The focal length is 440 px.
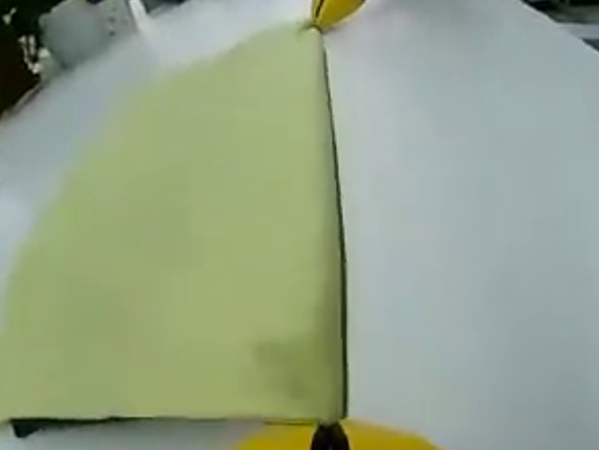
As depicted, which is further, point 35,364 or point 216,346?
point 35,364

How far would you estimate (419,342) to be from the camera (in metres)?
0.133

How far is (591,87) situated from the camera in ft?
0.655

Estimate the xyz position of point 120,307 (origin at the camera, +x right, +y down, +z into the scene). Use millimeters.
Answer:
(-81, 36, 179)

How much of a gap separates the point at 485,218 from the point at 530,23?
22.3 cm

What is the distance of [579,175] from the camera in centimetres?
15.9

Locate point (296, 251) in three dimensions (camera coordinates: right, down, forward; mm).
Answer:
(-1, 11, 175)

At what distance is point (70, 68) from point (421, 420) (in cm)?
85.6

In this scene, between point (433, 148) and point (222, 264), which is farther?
point (433, 148)

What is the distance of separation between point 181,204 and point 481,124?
0.163 m

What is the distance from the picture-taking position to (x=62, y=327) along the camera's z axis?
0.609 ft

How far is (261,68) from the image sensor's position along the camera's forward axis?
1.078 feet

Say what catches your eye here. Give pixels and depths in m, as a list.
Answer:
- pale yellow garment (208, 227): 0.203 m
- template (64, 424): 0.151 m
- white table (567, 278): 0.129 m

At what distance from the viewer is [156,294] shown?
0.581 feet

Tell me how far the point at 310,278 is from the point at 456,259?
0.055 meters

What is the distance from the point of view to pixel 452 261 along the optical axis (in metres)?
0.151

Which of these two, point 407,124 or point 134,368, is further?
point 407,124

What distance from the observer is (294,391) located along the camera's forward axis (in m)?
0.130
